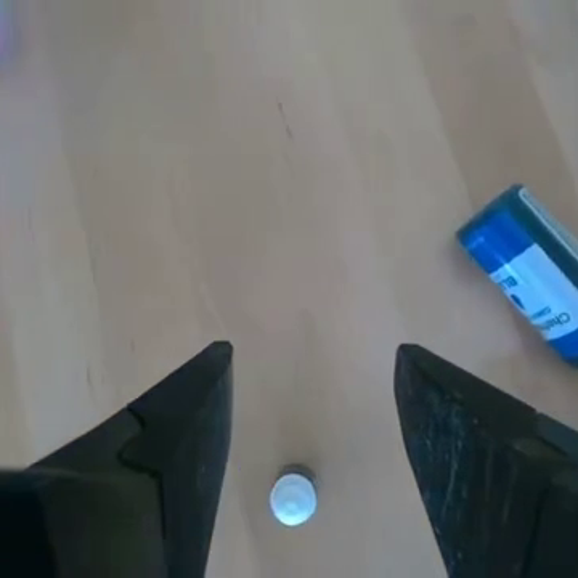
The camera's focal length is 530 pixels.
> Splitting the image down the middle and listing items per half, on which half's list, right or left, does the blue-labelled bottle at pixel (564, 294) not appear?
Left.
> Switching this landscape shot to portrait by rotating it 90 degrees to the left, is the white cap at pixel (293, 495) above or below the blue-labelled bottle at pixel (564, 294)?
Below.
